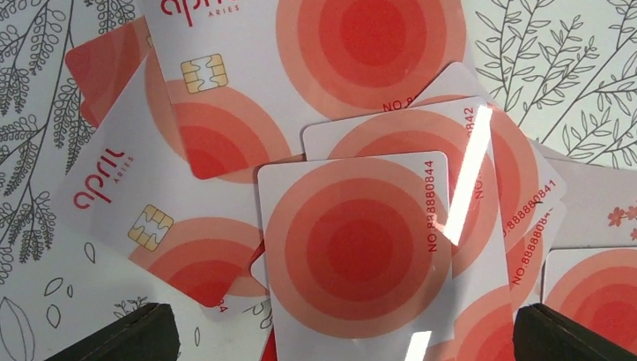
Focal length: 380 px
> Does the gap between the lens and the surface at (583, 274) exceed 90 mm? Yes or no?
yes
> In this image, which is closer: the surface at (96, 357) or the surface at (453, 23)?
the surface at (96, 357)
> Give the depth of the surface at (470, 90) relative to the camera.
~110 mm
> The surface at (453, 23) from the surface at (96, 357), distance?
~117 mm
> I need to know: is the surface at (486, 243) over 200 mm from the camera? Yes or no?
no
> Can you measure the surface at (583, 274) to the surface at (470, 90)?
~71 mm
